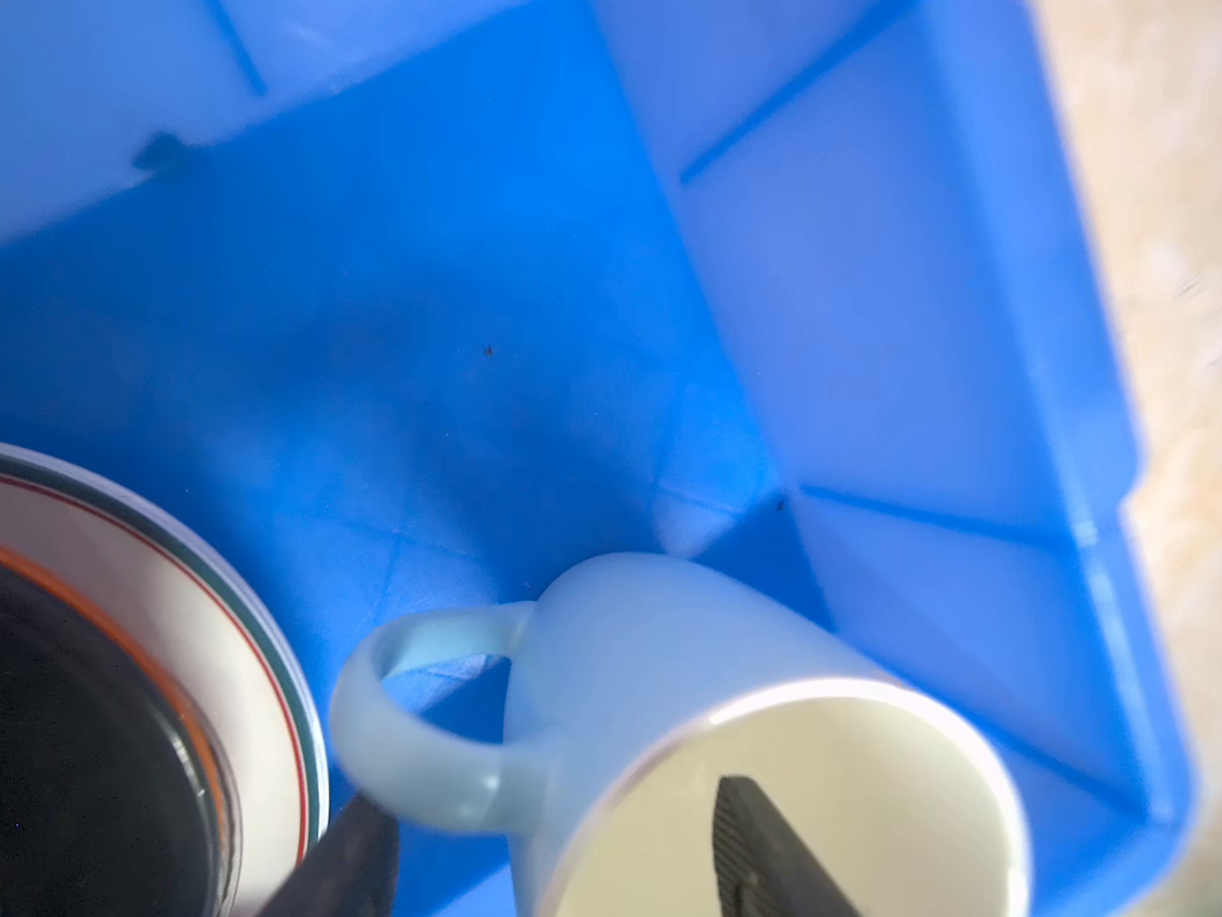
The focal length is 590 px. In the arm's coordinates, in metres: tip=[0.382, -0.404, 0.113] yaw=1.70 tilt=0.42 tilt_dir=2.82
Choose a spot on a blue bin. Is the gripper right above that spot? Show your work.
Blue bin: at (544, 272)
Where the gripper would land: (542, 829)
Error right in the image ≈ 0.017 m
Error up in the image ≈ 0.103 m
Image right, in the arm's axes = (cos(yaw), sin(yaw)) = (cos(1.70), sin(1.70)) = (-0.129, 0.992)
Image up, in the arm's axes = (-sin(yaw), cos(yaw)) = (-0.992, -0.129)
Move = error right * image right + error up * image up = 0.017 * (-0.129, 0.992) + 0.103 * (-0.992, -0.129) = (-0.104, 0.004) m
Target = tip + move = (0.382, -0.404) + (-0.104, 0.004) = (0.278, -0.400) m
Length of the move = sqrt((-0.104)^2 + 0.004^2) = 0.104 m
Lined up (within 0.02 m)? 0.104 >= 0.02, so no
